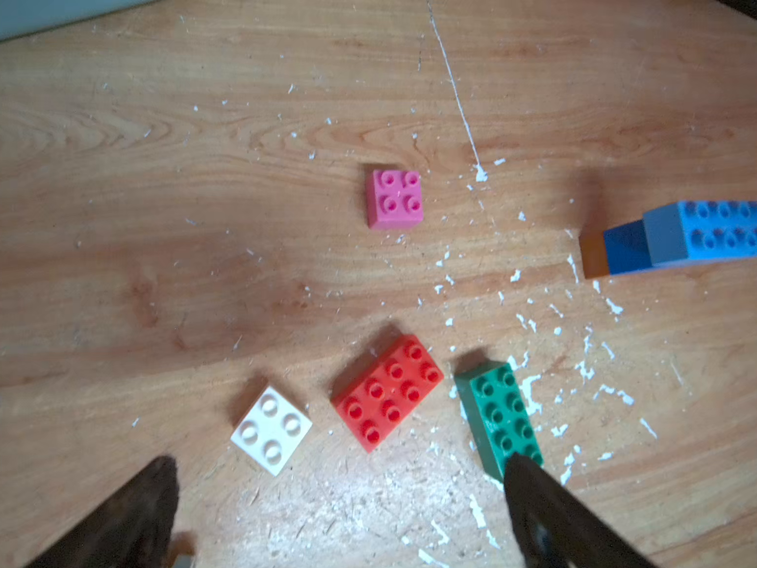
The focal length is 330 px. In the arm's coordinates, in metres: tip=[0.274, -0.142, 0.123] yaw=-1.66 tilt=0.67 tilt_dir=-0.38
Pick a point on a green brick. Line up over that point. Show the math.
Green brick: pixel (490, 393)
Spot straight below the gripper: (299, 411)
Gap right in the image ~ 0.118 m
Gap up in the image ~ 0.006 m
Image right, in the arm's axes = (cos(yaw), sin(yaw)) = (cos(-1.66), sin(-1.66)) = (-0.089, -0.996)
Image up, in the arm's axes = (-sin(yaw), cos(yaw)) = (0.996, -0.089)
Move = gap right * image right + gap up * image up = 0.118 * (-0.089, -0.996) + 0.006 * (0.996, -0.089) = (-0.005, -0.118) m
Goal = tip + move = (0.274, -0.142) + (-0.005, -0.118) = (0.269, -0.260) m
Length of the move = sqrt((-0.005)**2 + (-0.118)**2) = 0.118 m
Lined up to begin with (within 0.02 m)? 0.118 >= 0.02, so no
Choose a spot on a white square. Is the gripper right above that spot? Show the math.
White square: pixel (270, 432)
Spot straight below the gripper: (299, 411)
Gap right in the image ~ -0.015 m
Gap up in the image ~ -0.009 m
Image right, in the arm's axes = (cos(yaw), sin(yaw)) = (cos(-1.66), sin(-1.66)) = (-0.089, -0.996)
Image up, in the arm's axes = (-sin(yaw), cos(yaw)) = (0.996, -0.089)
Move = gap right * image right + gap up * image up = -0.015 * (-0.089, -0.996) + (-0.009) * (0.996, -0.089) = (-0.008, 0.016) m
Goal = tip + move = (0.274, -0.142) + (-0.008, 0.016) = (0.266, -0.126) m
Length of the move = sqrt((-0.008)**2 + 0.016**2) = 0.018 m
Lined up (within 0.02 m)? 0.018 < 0.02, so yes
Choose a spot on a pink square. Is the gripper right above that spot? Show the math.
Pink square: pixel (395, 193)
Spot straight below the gripper: (299, 411)
Gap right in the image ~ 0.059 m
Gap up in the image ~ 0.125 m
Image right, in the arm's axes = (cos(yaw), sin(yaw)) = (cos(-1.66), sin(-1.66)) = (-0.089, -0.996)
Image up, in the arm's axes = (-sin(yaw), cos(yaw)) = (0.996, -0.089)
Move = gap right * image right + gap up * image up = 0.059 * (-0.089, -0.996) + 0.125 * (0.996, -0.089) = (0.119, -0.070) m
Goal = tip + move = (0.274, -0.142) + (0.119, -0.070) = (0.393, -0.212) m
Length of the move = sqrt(0.119**2 + (-0.070)**2) = 0.138 m
Lined up (within 0.02 m)? 0.138 >= 0.02, so no
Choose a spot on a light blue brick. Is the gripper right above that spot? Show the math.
Light blue brick: pixel (695, 231)
Spot straight below the gripper: (299, 411)
Gap right in the image ~ 0.215 m
Gap up in the image ~ 0.091 m
Image right, in the arm's axes = (cos(yaw), sin(yaw)) = (cos(-1.66), sin(-1.66)) = (-0.089, -0.996)
Image up, in the arm's axes = (-sin(yaw), cos(yaw)) = (0.996, -0.089)
Move = gap right * image right + gap up * image up = 0.215 * (-0.089, -0.996) + 0.091 * (0.996, -0.089) = (0.072, -0.222) m
Goal = tip + move = (0.274, -0.142) + (0.072, -0.222) = (0.346, -0.364) m
Length of the move = sqrt(0.072**2 + (-0.222)**2) = 0.233 m
Lined up (within 0.02 m)? 0.233 >= 0.02, so no
